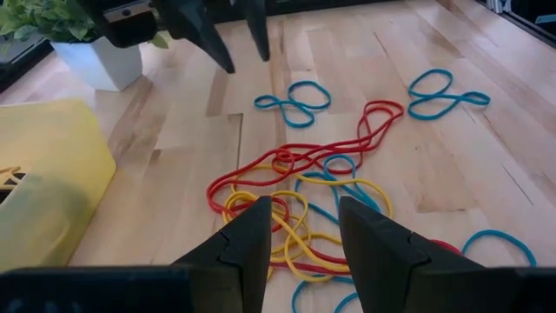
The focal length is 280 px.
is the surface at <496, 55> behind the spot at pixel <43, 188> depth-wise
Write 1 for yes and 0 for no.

1

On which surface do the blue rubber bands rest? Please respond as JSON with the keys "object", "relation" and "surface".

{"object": "blue rubber bands", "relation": "on", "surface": "wooden tabletop"}

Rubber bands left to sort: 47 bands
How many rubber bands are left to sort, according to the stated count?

47 bands

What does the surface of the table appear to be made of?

The surface of the table appears to be made of wood.

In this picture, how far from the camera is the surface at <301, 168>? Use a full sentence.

The camera sees the surface at <301, 168> at a depth of 23.1cm.

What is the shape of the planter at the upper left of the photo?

The planter is roughly cube-shaped, with flat sides.

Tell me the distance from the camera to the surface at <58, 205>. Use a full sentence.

From where the picture was taken, the surface at <58, 205> is about 19.1cm away.

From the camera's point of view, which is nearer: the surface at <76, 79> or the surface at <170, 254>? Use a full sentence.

Comparing the surface at <76, 79> with the surface at <170, 254>, the nearer to the camera is the surface at <170, 254>.

